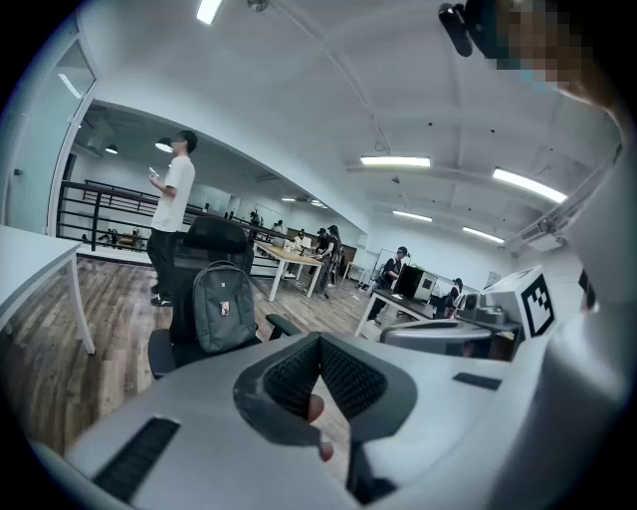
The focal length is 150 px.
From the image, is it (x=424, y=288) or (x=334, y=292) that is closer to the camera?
(x=424, y=288)

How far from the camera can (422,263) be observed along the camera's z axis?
4.699m

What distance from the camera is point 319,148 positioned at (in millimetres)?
3174

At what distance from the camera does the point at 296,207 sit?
19.978ft

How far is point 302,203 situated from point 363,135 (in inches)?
151.04

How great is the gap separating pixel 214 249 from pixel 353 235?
5.534 meters

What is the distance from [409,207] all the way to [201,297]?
575.4cm

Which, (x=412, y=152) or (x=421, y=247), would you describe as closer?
(x=412, y=152)

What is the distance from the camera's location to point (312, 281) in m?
2.882

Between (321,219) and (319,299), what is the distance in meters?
3.644

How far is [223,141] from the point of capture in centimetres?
181.4

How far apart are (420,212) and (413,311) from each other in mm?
4187

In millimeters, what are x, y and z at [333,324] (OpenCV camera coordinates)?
(254, 1032, 2222)

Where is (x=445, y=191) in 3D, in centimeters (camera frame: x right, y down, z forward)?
(327.9, -170.3, 299.9)

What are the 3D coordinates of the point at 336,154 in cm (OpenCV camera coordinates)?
(51.7, -276.4, 355.9)

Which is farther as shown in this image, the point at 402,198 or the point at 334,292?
the point at 402,198

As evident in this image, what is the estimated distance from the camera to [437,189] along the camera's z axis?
309.2 cm

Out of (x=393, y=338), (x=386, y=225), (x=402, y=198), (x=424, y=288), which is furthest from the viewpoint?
(x=386, y=225)

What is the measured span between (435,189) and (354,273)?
4.053 metres

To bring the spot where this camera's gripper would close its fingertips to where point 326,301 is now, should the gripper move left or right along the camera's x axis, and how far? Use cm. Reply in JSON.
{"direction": "right", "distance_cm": 18.7}

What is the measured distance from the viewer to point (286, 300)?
8.134 feet

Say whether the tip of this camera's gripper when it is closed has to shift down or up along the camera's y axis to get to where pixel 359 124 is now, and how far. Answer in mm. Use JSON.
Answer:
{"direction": "up", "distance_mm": 2642}

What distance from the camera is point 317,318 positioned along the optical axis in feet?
7.372

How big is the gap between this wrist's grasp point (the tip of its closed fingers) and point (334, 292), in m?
3.870

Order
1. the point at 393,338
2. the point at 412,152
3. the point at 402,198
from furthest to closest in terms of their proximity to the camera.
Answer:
the point at 402,198
the point at 412,152
the point at 393,338

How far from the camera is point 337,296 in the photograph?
3610mm

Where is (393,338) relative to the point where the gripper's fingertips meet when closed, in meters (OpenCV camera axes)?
(0.063, 0.022, 0.013)
